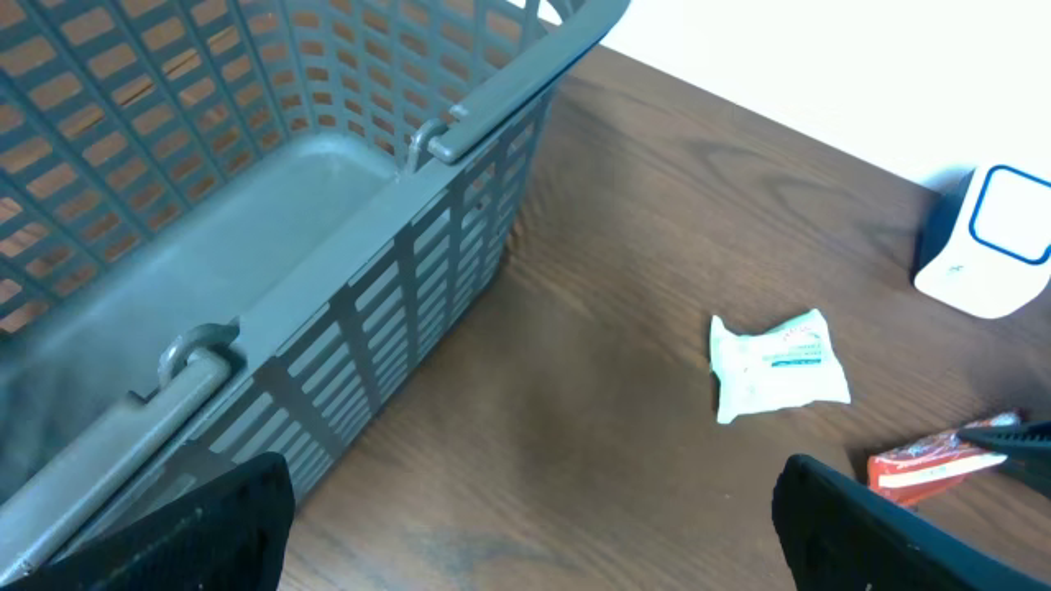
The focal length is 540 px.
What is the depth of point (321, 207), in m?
0.472
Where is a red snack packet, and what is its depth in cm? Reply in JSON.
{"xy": [913, 470], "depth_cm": 40.2}
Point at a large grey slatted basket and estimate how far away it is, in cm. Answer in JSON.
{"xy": [268, 150], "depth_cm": 48.1}
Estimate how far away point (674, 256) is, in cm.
51.3
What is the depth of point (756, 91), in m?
0.610
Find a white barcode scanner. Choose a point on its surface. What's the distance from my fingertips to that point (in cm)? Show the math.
Where the fingertips would meet: at (525, 485), depth: about 9.5 cm
White barcode scanner: at (982, 255), depth: about 47.1 cm
Ahead = object depth - fingertip depth = 47.1 - 9.5 = 37.6 cm
Right of the fingertips: about 40.4 cm
Down from the fingertips: about -7.0 cm
Total distance = sqrt(ahead^2 + right^2 + down^2) = sqrt(37.6^2 + 40.4^2 + (-7.0)^2) = 55.6 cm
